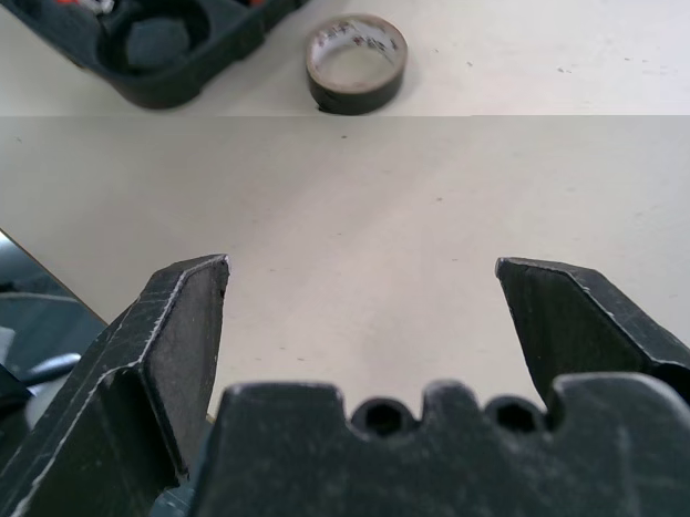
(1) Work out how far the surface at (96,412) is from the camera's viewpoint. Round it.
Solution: Close to 5 centimetres.
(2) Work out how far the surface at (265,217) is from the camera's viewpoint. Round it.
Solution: Close to 22 centimetres.
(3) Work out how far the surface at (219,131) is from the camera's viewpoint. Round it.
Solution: Close to 23 centimetres.
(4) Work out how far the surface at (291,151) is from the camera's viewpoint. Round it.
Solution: Close to 23 centimetres.
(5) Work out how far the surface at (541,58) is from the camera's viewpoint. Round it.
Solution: Close to 24 centimetres.
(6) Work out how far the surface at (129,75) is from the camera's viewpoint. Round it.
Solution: Close to 22 centimetres.
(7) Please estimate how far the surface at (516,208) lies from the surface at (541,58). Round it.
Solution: Close to 9 centimetres.
